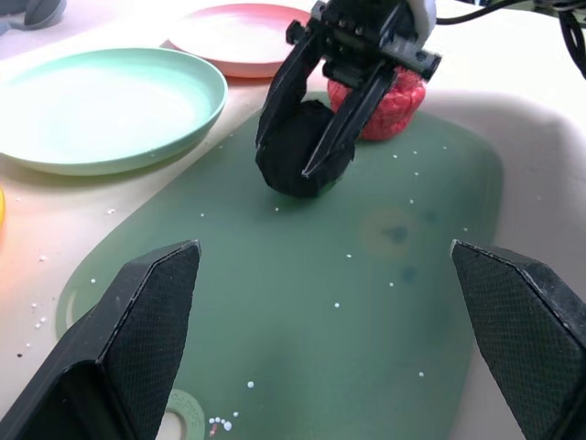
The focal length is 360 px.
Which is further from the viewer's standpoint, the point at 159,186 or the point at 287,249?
the point at 159,186

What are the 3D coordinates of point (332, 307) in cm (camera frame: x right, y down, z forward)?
(2.0, 4.4, 18.6)

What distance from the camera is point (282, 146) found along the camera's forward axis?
7.91 inches

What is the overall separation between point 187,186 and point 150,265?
0.184m

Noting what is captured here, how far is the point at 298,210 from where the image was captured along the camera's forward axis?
0.768 feet

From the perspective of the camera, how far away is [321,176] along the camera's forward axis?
21.0cm

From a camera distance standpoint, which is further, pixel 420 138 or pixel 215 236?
pixel 420 138

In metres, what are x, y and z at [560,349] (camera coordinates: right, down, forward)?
(0.046, 0.022, 0.061)

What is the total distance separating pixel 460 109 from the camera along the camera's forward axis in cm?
33.9

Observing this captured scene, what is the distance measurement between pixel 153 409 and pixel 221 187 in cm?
19.1

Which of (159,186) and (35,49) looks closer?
(159,186)

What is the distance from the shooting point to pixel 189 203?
0.238 meters

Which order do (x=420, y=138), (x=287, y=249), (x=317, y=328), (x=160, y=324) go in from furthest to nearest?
(x=420, y=138) > (x=287, y=249) > (x=317, y=328) > (x=160, y=324)

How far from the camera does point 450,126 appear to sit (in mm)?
312

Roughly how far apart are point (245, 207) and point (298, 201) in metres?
0.035

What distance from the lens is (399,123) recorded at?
0.275m

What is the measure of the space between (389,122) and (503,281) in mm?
210

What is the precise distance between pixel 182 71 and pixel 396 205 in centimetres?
24.8

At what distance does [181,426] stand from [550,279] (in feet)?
0.462

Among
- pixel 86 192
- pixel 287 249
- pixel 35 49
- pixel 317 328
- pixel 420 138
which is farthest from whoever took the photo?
pixel 35 49

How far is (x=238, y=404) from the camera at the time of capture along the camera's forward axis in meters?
0.151

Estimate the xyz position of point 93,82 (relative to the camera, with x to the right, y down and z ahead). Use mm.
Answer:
(-189, -131, 339)

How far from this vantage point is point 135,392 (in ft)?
0.209
